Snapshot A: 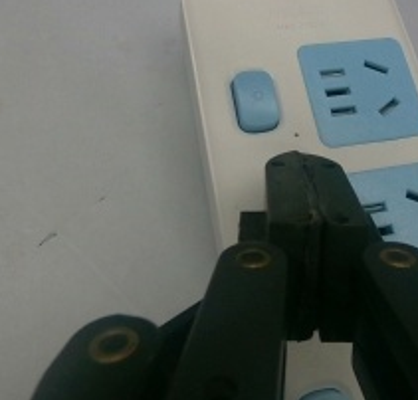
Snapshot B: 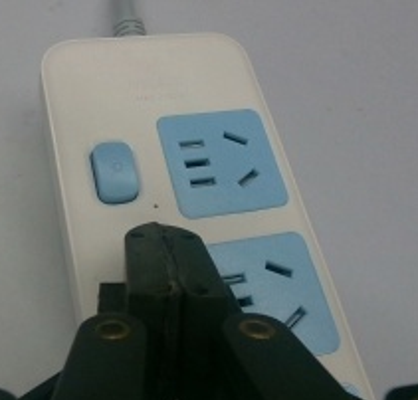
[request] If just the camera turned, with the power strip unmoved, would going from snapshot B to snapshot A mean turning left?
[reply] Yes.
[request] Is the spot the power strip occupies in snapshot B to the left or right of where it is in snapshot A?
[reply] Left.
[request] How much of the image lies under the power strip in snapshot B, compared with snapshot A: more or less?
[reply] Less.
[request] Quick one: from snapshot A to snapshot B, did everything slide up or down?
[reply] Down.
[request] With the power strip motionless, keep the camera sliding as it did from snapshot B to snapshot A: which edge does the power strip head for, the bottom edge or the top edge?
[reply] The top edge.
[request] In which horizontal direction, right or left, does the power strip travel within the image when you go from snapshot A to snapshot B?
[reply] Left.
